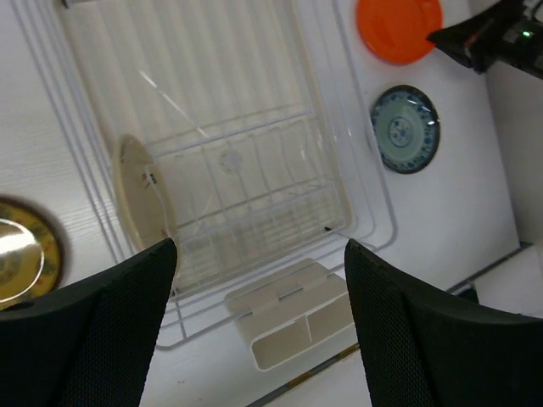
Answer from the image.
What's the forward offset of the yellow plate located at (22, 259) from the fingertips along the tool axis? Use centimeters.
approx. 11.4 cm
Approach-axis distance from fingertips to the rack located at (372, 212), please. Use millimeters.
approx. 268 mm
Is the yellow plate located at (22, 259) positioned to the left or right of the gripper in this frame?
left
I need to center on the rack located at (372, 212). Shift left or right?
right
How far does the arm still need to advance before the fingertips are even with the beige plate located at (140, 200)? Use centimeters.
approx. 12.2 cm
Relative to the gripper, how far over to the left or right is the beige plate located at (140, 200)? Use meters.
0.119 m left
